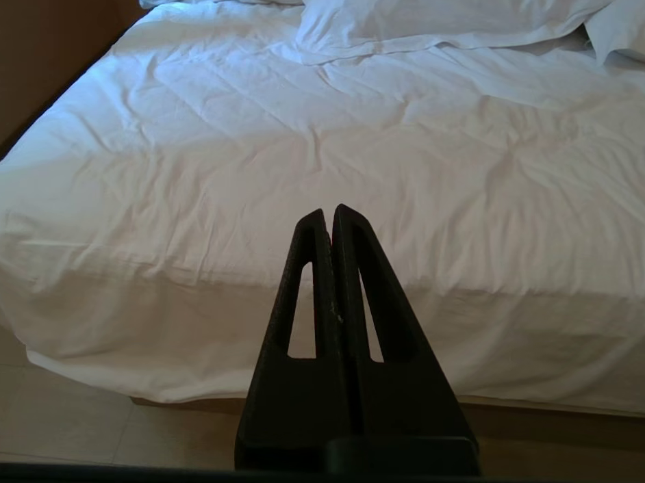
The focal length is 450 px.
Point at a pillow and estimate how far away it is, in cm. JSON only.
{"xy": [358, 22], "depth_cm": 98.7}
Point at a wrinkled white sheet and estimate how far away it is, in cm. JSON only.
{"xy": [528, 162], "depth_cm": 67.2}
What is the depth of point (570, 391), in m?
0.62
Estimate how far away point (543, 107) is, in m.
0.80
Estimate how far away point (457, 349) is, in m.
0.59
